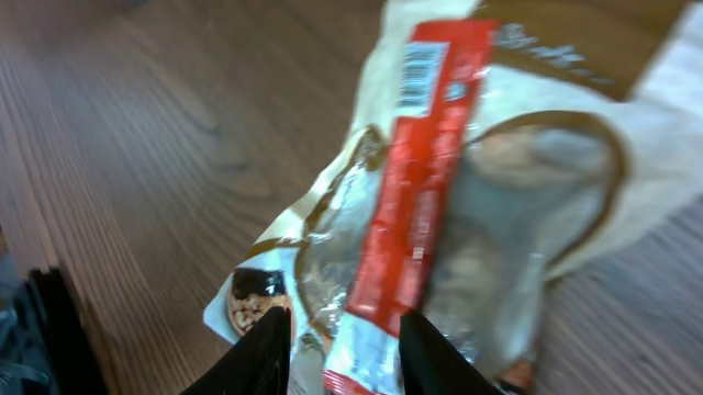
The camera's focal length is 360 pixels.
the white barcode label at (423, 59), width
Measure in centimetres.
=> 1.4
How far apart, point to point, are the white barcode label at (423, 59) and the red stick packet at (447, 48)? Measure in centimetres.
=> 1.0
